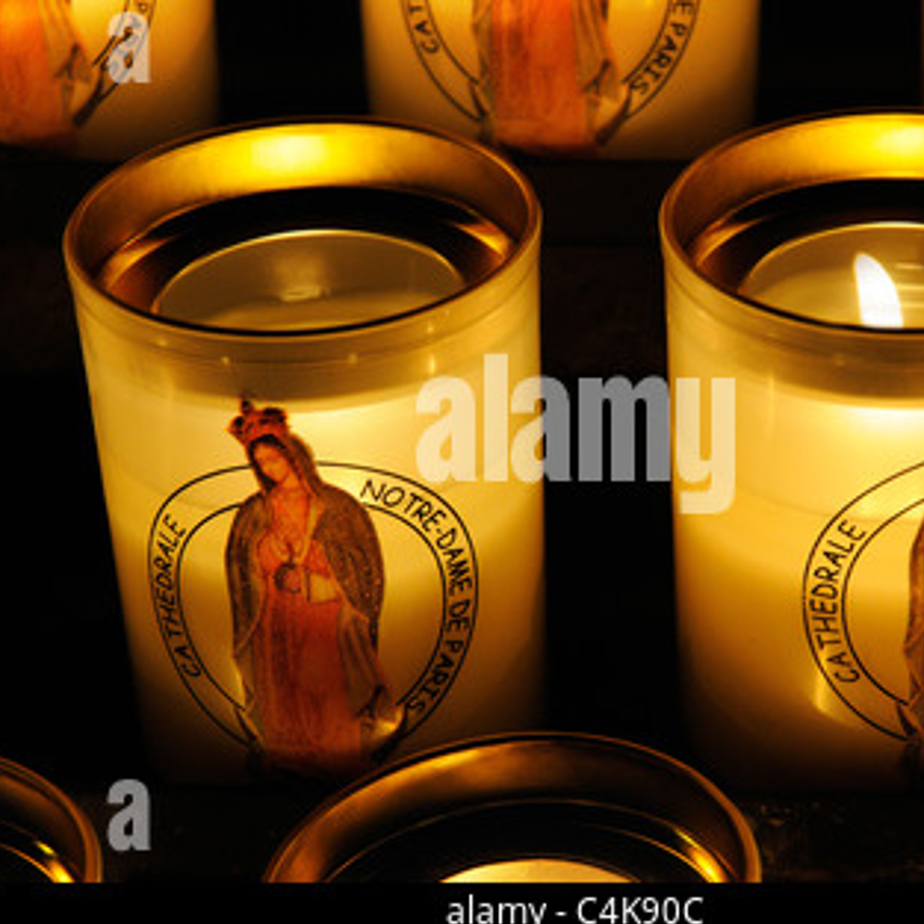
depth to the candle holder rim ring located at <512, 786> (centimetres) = 38
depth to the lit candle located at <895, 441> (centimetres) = 39
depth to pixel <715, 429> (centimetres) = 40
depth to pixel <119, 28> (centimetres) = 45
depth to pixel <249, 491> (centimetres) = 39
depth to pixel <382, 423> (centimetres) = 39
